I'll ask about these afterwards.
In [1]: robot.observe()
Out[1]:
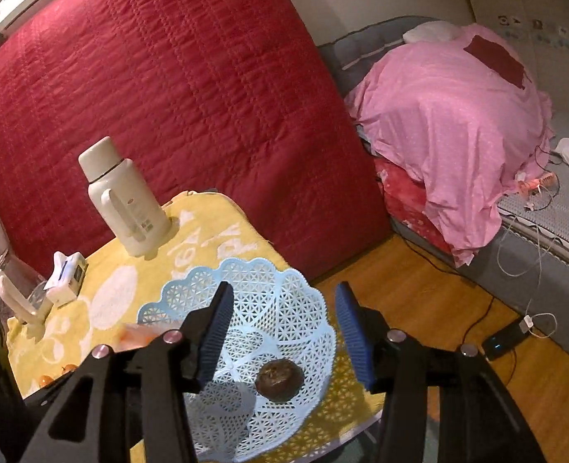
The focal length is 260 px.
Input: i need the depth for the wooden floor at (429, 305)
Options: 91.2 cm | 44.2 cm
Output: 91.2 cm
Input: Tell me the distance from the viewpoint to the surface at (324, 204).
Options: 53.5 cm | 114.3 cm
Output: 114.3 cm
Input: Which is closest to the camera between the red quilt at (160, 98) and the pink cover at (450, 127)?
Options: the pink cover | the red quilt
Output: the pink cover
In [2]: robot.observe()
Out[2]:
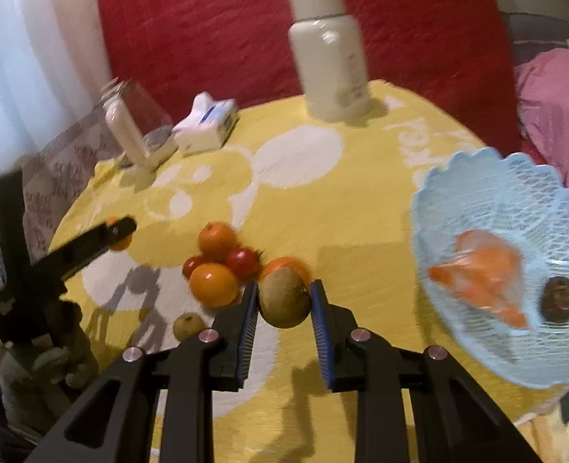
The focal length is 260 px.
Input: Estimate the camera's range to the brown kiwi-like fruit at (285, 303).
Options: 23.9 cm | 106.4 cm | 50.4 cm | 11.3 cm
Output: 11.3 cm
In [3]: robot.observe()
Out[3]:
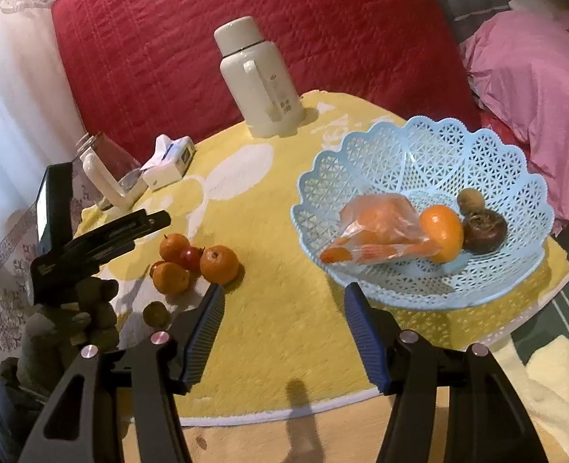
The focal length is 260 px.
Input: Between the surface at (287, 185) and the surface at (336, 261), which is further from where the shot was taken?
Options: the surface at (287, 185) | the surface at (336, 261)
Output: the surface at (287, 185)
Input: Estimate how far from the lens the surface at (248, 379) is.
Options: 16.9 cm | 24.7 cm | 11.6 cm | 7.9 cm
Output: 16.9 cm
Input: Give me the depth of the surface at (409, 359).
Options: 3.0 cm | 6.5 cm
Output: 6.5 cm
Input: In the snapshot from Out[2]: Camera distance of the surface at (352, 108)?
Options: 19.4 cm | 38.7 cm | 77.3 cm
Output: 38.7 cm
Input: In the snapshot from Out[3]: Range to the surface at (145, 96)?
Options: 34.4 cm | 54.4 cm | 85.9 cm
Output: 85.9 cm
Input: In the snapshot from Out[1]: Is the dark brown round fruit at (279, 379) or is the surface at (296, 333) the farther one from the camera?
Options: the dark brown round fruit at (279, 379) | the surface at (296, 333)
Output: the surface at (296, 333)
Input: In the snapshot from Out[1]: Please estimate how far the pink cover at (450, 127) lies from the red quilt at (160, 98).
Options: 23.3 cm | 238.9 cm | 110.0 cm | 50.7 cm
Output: 110.0 cm
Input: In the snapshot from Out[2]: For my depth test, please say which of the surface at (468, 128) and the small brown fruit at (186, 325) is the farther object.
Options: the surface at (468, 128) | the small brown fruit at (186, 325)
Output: the surface at (468, 128)
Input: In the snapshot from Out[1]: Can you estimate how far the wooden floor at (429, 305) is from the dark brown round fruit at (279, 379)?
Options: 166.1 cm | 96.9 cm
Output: 96.9 cm
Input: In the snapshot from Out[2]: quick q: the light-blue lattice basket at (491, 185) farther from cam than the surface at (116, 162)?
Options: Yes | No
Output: No
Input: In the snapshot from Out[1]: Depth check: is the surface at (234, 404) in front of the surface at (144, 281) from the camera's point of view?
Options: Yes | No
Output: Yes
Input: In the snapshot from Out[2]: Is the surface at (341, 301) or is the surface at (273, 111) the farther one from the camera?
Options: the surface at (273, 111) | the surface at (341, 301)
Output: the surface at (273, 111)
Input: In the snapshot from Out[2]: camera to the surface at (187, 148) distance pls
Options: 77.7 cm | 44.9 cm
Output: 44.9 cm
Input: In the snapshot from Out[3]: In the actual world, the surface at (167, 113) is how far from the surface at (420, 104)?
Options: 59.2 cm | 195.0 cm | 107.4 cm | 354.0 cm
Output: 107.4 cm
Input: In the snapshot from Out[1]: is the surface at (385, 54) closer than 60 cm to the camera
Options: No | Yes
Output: No
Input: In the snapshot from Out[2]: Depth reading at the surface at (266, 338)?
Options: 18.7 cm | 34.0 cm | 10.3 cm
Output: 18.7 cm
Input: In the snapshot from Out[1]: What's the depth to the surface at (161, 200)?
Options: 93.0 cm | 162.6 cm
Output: 93.0 cm
